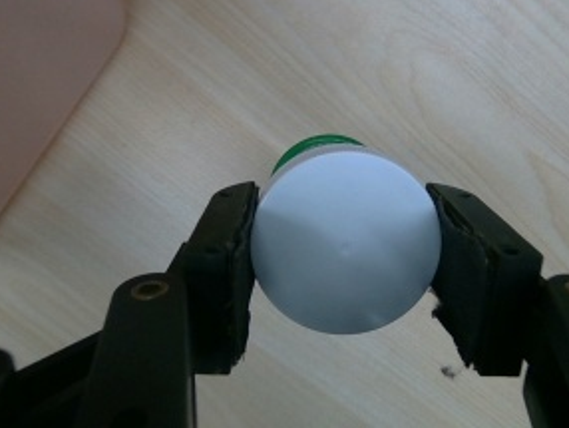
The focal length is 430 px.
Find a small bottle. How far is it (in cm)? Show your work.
Position in the image: (345, 247)
Edges: (262, 196), (428, 286)
Apparent span = sqrt((428 - 262)^2 + (286 - 196)^2) = 189 px
Real span ≈ 3.9 cm
Depth = focal length * real span / apparent span = 430 * 3.9 / 189 = 8.9 cm
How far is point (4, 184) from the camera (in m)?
0.170
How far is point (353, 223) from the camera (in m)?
0.087
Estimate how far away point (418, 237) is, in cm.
8.9
